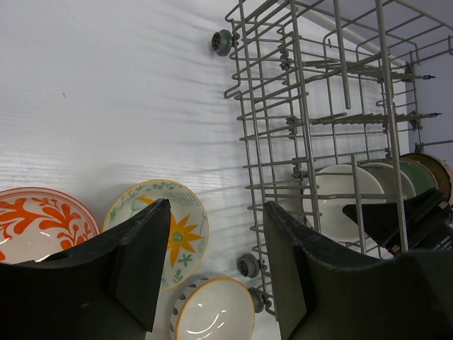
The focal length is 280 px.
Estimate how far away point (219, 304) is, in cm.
36.2
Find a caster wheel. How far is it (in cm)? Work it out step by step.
Pixel: (248, 262)
Edges: (242, 256), (255, 276)
Span in pixels = sqrt((255 - 242)^2 + (276 - 256)^2) = 24 px
True span ≈ 3.4 cm
Distance from the camera = focal length * true span / span in pixels = 280 * 3.4 / 24 = 39.7 cm
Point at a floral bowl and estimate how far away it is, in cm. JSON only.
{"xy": [189, 231], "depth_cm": 34.0}
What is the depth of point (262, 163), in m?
0.450
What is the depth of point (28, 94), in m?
0.285
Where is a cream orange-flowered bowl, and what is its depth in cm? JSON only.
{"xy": [44, 221], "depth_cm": 27.2}
